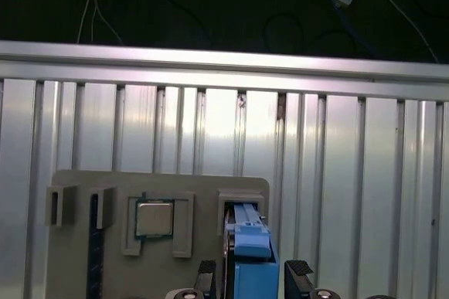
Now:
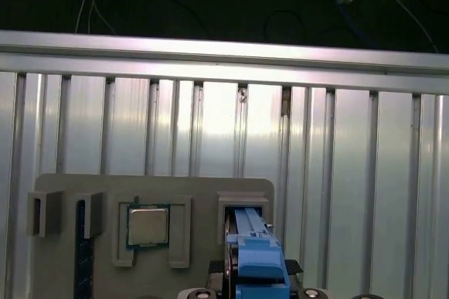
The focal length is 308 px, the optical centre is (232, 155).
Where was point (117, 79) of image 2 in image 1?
[127, 86]
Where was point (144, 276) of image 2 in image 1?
[152, 266]
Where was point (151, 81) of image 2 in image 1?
[158, 88]
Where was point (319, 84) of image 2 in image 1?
[312, 91]
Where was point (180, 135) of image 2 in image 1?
[185, 137]
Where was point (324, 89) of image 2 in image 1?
[316, 95]
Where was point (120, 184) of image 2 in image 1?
[130, 181]
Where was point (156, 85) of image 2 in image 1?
[162, 91]
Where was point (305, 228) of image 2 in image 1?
[298, 222]
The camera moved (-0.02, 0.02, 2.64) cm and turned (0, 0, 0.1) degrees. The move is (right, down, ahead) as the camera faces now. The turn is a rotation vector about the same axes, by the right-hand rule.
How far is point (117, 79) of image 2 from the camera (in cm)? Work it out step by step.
In image 1: (127, 86)
Lens distortion: small
Without the rotation = (127, 86) rotated by (0, 0, -0.1) degrees = (127, 86)
Parallax in x = 127 − 117 = 10 px
Pixels from centre = 127 − 232 = -105 px
Depth = (focal length × move right − pixels from centre × move ahead) ÷ parallax = (308 × (-0.02) − (-105) × 2.64) ÷ 10 = (-6.16 − (-277.2)) ÷ 10 = 271.04 ÷ 10 = 27.1 cm
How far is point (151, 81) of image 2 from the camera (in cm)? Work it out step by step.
In image 1: (158, 88)
Lens distortion: small
Without the rotation = (158, 88) rotated by (0, 0, -0.1) degrees = (158, 88)
Parallax in x = 158 − 151 = 7 px, too small to triangulate
Estimated depth ≈ 28.1 cm
